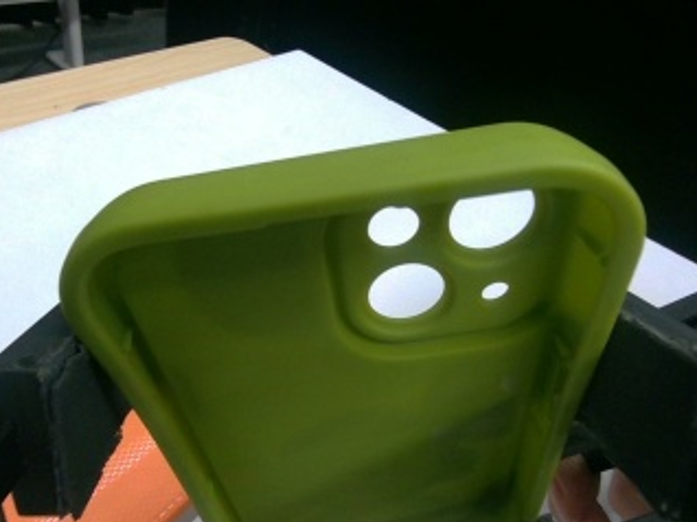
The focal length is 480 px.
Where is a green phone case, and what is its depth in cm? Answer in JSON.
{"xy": [353, 362], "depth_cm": 8.3}
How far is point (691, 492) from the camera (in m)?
0.06
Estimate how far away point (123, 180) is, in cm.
31.6
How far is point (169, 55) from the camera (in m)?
0.51
